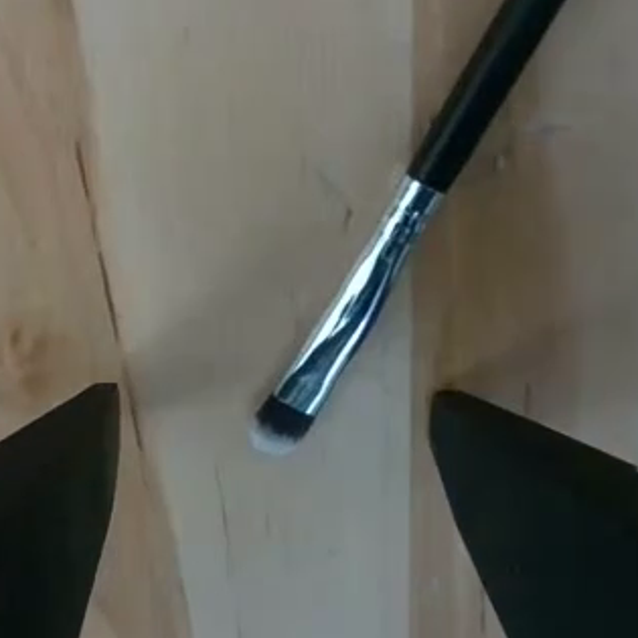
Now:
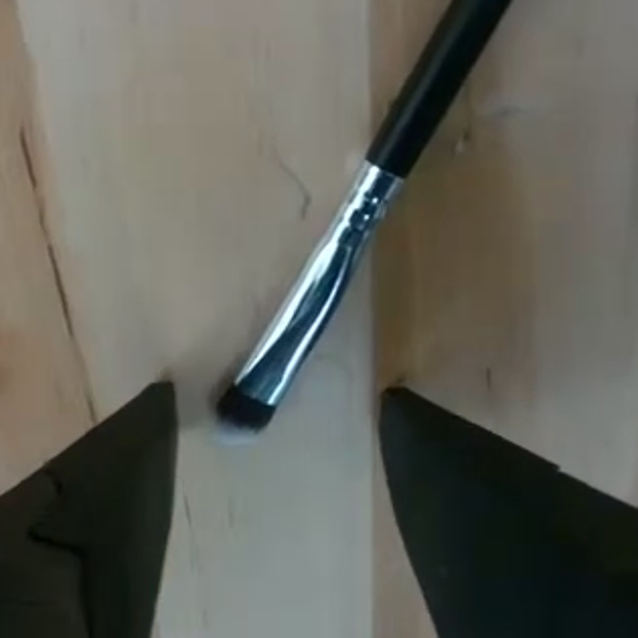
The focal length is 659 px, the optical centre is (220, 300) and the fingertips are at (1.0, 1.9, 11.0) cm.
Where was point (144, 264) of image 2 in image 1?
[191, 275]
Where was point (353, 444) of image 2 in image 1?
[393, 454]
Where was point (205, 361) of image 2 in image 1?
[247, 371]
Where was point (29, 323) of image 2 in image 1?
[77, 328]
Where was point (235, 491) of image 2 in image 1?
[274, 497]
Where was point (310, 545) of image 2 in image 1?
[346, 555]
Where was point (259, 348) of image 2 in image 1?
[298, 359]
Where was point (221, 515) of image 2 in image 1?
[258, 520]
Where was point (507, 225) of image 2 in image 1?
[547, 240]
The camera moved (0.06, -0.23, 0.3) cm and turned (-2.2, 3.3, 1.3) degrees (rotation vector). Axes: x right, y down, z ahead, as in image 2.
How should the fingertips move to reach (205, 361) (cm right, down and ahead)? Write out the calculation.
In image 1: (247, 371)
Lens distortion: small
With the camera's turn undone = (247, 371) rotated by (2.2, -3.3, -1.3) degrees = (210, 345)
Parallax in y = 345 - 361 = -16 px
Pixels from centre = 345 - 300 = 45 px
Depth = (focal length · move down - pixels from centre · move ahead) / parallax = (659 · (-0.23) - 45 · 0.3) / (-16) = (-151.57 - 13.5) / (-16) = -165.07 / (-16) = 10.3 cm
Right of the camera = (x - centre x) · depth / focal length = (205 - 220) · 10.3 / 659 = -0.2 cm
Down from the camera = (y - centre y) · depth / focal length = (361 - 300) · 10.3 / 659 = 1.0 cm
From the fingertips = (right, down, depth) - fingertips = (-0.2, 1.0, 10.3) - (1.0, 1.9, 11.0) = (-1.2, -0.9, -0.7) cm
If I closed now, would that point be between the fingertips? maybe
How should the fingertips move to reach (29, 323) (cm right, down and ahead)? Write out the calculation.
In image 1: (77, 328)
Lens distortion: small
With the camera's turn undone = (77, 328) rotated by (2.2, -3.3, -1.3) degrees = (37, 307)
Parallax in y = 307 - 323 = -16 px
Pixels from centre = 307 - 300 = 7 px
Depth = (focal length · move down - pixels from centre · move ahead) / parallax = (659 · (-0.23) - 7 · 0.3) / (-16) = (-151.57 - 2.1) / (-16) = -153.67 / (-16) = 9.6 cm
Right of the camera = (x - centre x) · depth / focal length = (29 - 220) · 9.6 / 659 = -2.8 cm
Down from the camera = (y - centre y) · depth / focal length = (323 - 300) · 9.6 / 659 = 0.3 cm
From the fingertips = (right, down, depth) - fingertips = (-2.8, 0.3, 9.6) - (1.0, 1.9, 11.0) = (-3.8, -1.6, -1.4) cm
If I closed now, would that point be between the fingertips? no
